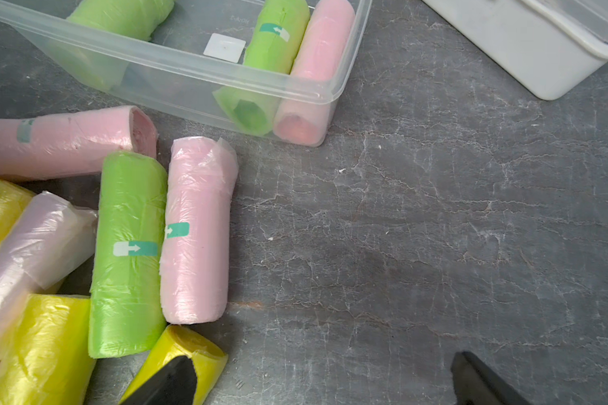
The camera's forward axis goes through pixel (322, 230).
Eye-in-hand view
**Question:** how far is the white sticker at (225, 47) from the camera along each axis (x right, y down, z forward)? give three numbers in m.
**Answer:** (-0.108, -0.187, 0.310)

